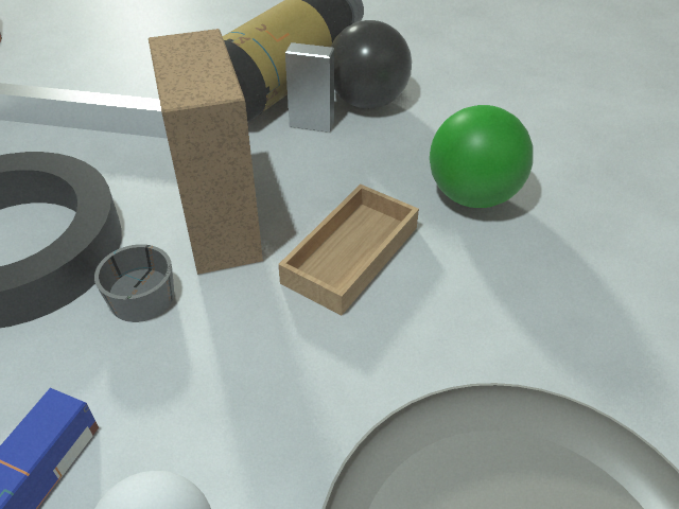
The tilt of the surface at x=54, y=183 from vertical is 0 deg.
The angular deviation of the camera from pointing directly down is 45 deg.
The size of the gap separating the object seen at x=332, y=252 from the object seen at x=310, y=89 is 73 millimetres.
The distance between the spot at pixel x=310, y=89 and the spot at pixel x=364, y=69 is 36 millimetres.
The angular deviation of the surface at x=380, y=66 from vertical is 27 deg.
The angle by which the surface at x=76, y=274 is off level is 90 deg.
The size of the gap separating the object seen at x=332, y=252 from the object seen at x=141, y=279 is 51 millimetres.
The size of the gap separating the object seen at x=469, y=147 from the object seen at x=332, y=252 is 19 millimetres.
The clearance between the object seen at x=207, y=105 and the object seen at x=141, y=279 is 12 millimetres.
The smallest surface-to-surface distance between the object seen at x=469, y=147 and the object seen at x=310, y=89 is 78 millimetres.
